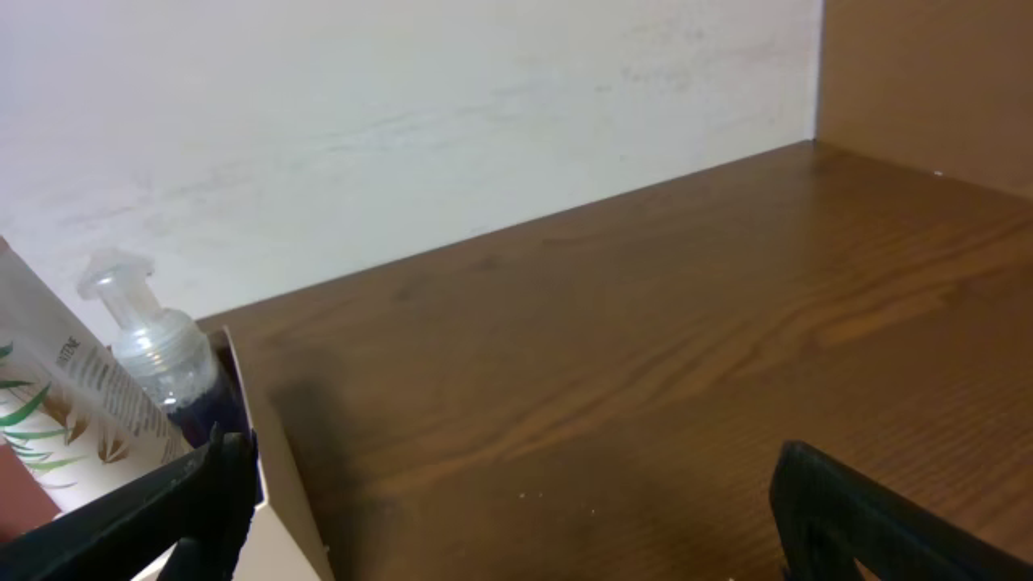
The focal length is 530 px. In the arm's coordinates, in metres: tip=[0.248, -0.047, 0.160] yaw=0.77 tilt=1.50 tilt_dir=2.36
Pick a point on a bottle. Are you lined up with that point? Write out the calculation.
Bottle: at (162, 355)
Where the gripper would land if lowered straight down: below the picture
Gap right in the picture ≈ -0.210 m
Gap up in the picture ≈ 0.163 m
Picture right, in the arm's axes = (cos(yaw), sin(yaw)) = (cos(0.77), sin(0.77)) = (0.718, 0.696)
Picture up, in the arm's axes = (-sin(yaw), cos(yaw)) = (-0.696, 0.718)
Move = gap right × picture right + gap up × picture up = -0.210 × (0.718, 0.696) + 0.163 × (-0.696, 0.718) = (-0.264, -0.029) m
Goal = tip + move = (0.248, -0.047) + (-0.264, -0.029) = (-0.016, -0.076) m
Length of the move = √((-0.264)² + (-0.029)²) = 0.266 m
Lined up (within 0.02 m)? 0.266 ≥ 0.02, so no
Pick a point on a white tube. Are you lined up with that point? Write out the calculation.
White tube: at (65, 388)
Where the gripper would land if lowered straight down: below the picture
Gap right in the picture ≈ -0.162 m
Gap up in the picture ≈ 0.075 m
Picture right, in the arm's axes = (cos(yaw), sin(yaw)) = (cos(0.77), sin(0.77)) = (0.718, 0.696)
Picture up, in the arm's axes = (-sin(yaw), cos(yaw)) = (-0.696, 0.718)
Move = gap right × picture right + gap up × picture up = -0.162 × (0.718, 0.696) + 0.075 × (-0.696, 0.718) = (-0.169, -0.059) m
Goal = tip + move = (0.248, -0.047) + (-0.169, -0.059) = (0.079, -0.106) m
Length of the move = √((-0.169)² + (-0.059)²) = 0.179 m
Lined up (within 0.02 m)? 0.179 ≥ 0.02, so no
